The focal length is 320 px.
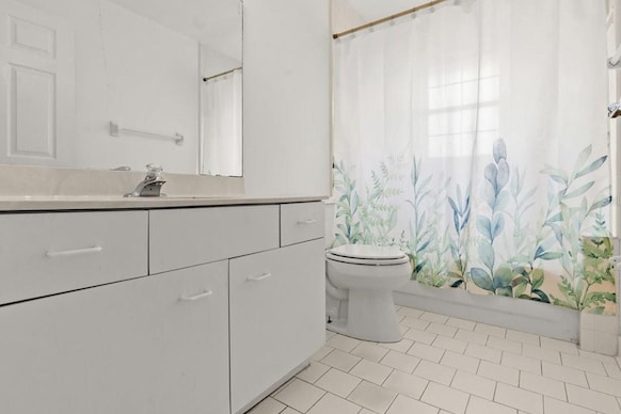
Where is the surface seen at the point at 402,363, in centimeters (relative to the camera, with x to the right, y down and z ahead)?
(44, 75, 155)

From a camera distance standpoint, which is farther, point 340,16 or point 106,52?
point 340,16

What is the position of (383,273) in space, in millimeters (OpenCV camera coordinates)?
(388, 352, 1703)

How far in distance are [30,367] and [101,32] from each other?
1111 millimetres

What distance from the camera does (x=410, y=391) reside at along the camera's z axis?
133 centimetres

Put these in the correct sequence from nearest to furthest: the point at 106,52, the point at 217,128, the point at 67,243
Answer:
the point at 67,243 → the point at 106,52 → the point at 217,128

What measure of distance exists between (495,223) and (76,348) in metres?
1.98

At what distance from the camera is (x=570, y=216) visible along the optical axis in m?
1.67

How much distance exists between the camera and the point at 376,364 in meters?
1.54

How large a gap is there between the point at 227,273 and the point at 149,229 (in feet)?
0.96

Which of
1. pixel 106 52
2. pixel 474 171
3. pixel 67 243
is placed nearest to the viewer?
pixel 67 243

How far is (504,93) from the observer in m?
1.81

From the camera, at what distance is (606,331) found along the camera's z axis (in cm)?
160

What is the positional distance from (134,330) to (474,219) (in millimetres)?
1832

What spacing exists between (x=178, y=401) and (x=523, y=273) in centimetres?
182

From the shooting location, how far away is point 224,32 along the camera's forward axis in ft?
5.28

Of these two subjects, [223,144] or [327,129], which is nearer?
[223,144]

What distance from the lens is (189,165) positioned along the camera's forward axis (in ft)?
4.76

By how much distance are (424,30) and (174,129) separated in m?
1.69

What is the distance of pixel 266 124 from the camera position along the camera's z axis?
6.15ft

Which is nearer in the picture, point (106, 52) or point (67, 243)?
point (67, 243)

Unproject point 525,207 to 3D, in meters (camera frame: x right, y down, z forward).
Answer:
(1.20, 0.00, 1.78)

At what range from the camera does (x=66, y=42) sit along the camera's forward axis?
42.5 inches
